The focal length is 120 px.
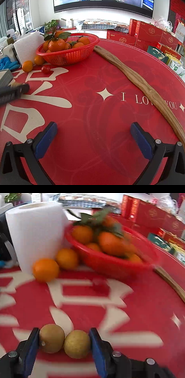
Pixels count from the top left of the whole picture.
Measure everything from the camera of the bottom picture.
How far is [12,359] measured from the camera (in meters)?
0.053

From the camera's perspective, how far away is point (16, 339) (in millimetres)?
105

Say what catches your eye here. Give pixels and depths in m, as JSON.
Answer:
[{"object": "worktop", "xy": [136, 304], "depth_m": 0.175}]

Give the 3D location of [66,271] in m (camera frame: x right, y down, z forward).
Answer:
(-0.042, -0.023, 0.192)

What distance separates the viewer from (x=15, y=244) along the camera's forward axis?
0.145m

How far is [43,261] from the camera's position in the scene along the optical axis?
0.156 meters

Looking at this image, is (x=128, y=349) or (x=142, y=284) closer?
(x=128, y=349)

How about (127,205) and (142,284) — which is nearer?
(142,284)

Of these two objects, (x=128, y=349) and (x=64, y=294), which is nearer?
(x=128, y=349)

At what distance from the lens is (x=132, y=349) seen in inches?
4.99

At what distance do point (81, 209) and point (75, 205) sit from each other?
7.8cm

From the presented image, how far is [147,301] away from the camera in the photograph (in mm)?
185

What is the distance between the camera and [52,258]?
17.5 cm

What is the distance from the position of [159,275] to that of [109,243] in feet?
0.497

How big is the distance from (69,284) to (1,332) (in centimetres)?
11.4

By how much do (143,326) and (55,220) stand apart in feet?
0.602

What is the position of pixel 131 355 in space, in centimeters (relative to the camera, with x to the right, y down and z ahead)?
(5.0, 7.9, 12.1)

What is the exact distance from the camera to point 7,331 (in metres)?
0.108
